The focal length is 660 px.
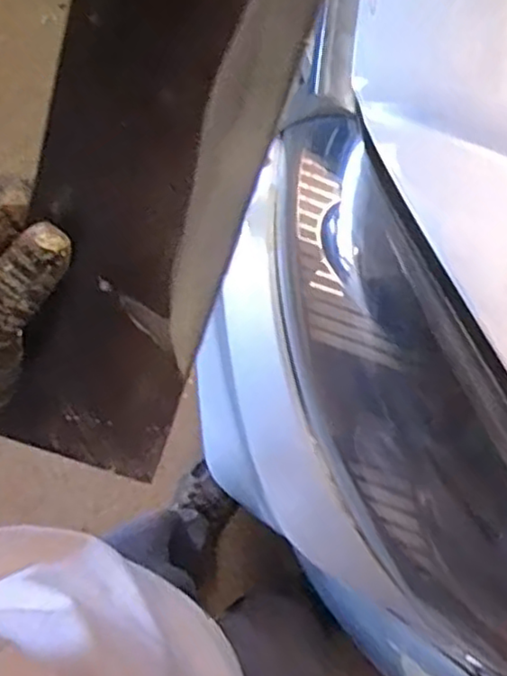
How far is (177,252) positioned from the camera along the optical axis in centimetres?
28.3

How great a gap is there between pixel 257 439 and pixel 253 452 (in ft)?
0.04

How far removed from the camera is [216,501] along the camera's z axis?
4.243 ft

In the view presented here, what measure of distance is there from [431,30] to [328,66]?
9.8 centimetres

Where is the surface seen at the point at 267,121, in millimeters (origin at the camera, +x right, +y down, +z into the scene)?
(6, -83, 244)

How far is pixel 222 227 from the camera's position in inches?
10.82

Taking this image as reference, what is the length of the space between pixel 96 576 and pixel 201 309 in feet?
1.02

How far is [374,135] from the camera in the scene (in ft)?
1.37

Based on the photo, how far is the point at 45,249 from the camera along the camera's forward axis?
0.27 m

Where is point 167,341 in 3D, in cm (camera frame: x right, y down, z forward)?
(-3.9, -0.1, 31.2)

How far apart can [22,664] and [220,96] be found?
1.041ft

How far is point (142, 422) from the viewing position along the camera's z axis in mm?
345

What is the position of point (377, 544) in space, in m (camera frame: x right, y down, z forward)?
(0.096, 0.148, 0.549)

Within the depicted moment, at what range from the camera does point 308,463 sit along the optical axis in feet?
2.11

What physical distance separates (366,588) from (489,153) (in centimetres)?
38.7

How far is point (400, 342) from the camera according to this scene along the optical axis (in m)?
0.53

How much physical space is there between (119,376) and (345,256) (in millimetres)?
253

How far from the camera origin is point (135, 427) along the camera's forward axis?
13.64 inches
